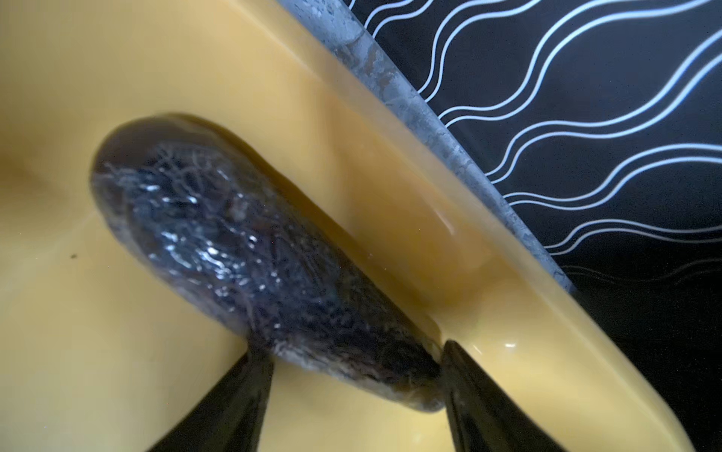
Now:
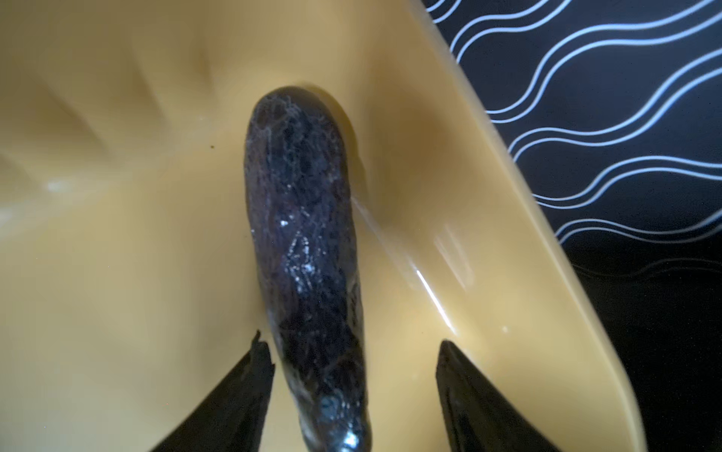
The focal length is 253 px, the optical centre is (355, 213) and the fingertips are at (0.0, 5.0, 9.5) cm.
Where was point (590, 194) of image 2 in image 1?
[605, 192]
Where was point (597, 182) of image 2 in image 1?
[613, 177]
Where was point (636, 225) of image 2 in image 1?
[660, 224]
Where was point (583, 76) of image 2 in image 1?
[589, 58]
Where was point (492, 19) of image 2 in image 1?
[475, 4]
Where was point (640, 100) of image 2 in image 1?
[658, 81]
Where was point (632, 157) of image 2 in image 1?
[654, 147]
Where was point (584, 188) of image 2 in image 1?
[597, 185]
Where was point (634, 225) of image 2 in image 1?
[658, 223]
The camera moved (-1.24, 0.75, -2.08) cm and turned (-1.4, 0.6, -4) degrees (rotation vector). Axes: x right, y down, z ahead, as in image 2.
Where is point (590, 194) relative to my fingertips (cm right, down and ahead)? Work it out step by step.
Same point in image 1: (605, 192)
Lens distortion: small
Corrected for the turn = (605, 192) rotated by (1.4, -0.6, 4) degrees = (601, 203)
Shift in x = 601 - 590 = 11 px
Pixels from centre = 601 - 355 = 246 px
Depth = (focal length · move right - pixels from centre · move ahead) / shift = (253 · (-1.24) - 246 · (-2.08)) / 11 = (-313.72 - (-511.68)) / 11 = 197.96 / 11 = 18.0 cm
Right of the camera ≈ 16.8 cm
Down from the camera ≈ -1.2 cm
From the fingertips = (right, down, depth) - fingertips = (16.8, -1.2, 18.0) - (0.0, 5.0, 9.5) = (16.8, -6.2, 8.5) cm
Between the fingers? no
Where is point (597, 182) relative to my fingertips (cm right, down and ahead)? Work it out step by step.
Same point in image 1: (613, 177)
Lens distortion: small
Corrected for the turn = (613, 177) rotated by (1.4, -0.6, 4) degrees = (610, 189)
Shift in x = 610 - 597 = 13 px
Pixels from centre = 610 - 355 = 255 px
Depth = (focal length · move right - pixels from centre · move ahead) / shift = (253 · (-1.24) - 255 · (-2.08)) / 13 = (-313.72 - (-530.4)) / 13 = 216.68 / 13 = 16.7 cm
Right of the camera ≈ 16.1 cm
Down from the camera ≈ -1.9 cm
From the fingertips = (right, down, depth) - fingertips = (16.1, -1.9, 16.7) - (0.0, 5.0, 9.5) = (16.1, -6.9, 7.2) cm
Between the fingers? no
